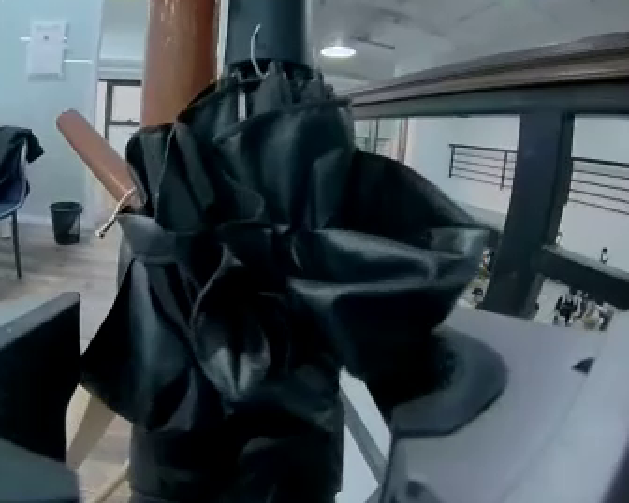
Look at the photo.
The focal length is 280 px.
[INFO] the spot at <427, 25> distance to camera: 413.5 cm.
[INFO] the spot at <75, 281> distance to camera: 125.4 cm.
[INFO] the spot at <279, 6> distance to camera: 6.4 cm.
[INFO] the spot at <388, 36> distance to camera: 419.8 cm.
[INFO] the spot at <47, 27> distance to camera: 103.5 cm.
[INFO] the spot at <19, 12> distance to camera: 85.0 cm.
